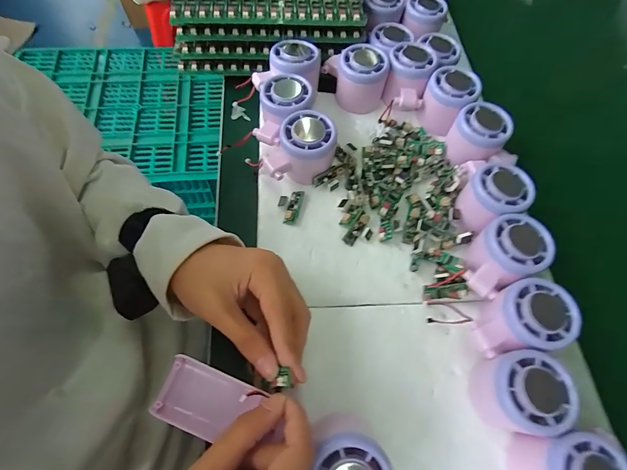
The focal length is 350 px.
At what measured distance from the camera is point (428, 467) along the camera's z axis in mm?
270

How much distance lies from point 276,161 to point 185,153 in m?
0.551

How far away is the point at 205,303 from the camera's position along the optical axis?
258mm

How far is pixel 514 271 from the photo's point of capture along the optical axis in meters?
0.292

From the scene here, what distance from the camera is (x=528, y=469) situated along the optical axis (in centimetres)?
27.0

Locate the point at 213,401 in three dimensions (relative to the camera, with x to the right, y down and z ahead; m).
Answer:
(-0.073, 0.122, 0.256)

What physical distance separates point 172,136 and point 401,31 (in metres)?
0.593

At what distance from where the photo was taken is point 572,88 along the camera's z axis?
2.985 feet

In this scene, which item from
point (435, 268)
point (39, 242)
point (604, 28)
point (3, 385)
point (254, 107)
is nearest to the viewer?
point (3, 385)

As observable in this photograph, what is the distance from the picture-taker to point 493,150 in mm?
358

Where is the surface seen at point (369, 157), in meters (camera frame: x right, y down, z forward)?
(0.062, -0.086, 0.388)

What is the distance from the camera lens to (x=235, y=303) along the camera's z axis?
0.839 ft

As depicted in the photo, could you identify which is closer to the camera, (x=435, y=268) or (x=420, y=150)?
(x=435, y=268)

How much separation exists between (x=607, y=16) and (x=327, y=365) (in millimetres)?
981

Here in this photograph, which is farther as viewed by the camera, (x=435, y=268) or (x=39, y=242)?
(x=435, y=268)

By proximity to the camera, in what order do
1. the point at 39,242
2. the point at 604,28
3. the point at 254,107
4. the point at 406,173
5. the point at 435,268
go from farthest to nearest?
the point at 604,28
the point at 254,107
the point at 406,173
the point at 435,268
the point at 39,242

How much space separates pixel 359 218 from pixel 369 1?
12.16 inches

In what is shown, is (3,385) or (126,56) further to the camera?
(126,56)

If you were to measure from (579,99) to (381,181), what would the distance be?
88.9 centimetres

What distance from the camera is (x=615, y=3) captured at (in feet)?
2.449

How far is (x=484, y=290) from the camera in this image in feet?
0.990

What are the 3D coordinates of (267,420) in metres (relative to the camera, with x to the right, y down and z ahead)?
(-0.029, 0.118, 0.222)

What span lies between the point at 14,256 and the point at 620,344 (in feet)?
3.146
